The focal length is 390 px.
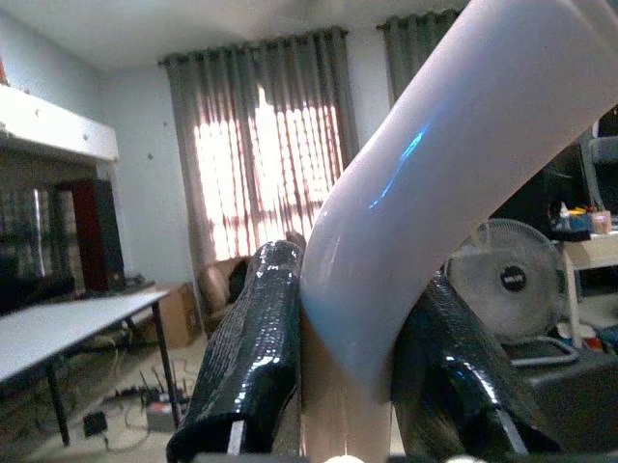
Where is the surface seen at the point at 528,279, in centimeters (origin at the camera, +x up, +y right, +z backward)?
(-14.9, 66.1, -116.9)

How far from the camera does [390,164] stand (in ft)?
0.20

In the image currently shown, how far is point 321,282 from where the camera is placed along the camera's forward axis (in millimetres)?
69

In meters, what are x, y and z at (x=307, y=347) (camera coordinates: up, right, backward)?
(-0.022, 0.000, -0.072)

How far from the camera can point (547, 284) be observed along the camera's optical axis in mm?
1178

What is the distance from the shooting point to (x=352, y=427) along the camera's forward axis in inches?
3.00

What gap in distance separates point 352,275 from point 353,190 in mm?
14

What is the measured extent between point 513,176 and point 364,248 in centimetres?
2.7

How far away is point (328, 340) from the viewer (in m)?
0.07

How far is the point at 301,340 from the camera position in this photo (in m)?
0.07

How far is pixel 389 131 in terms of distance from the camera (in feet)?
0.21

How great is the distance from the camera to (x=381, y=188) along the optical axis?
0.204 feet

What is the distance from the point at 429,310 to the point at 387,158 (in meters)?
0.03

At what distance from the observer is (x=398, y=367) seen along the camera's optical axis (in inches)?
2.74

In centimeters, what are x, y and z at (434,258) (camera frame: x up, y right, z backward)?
(-0.5, 2.1, -6.5)
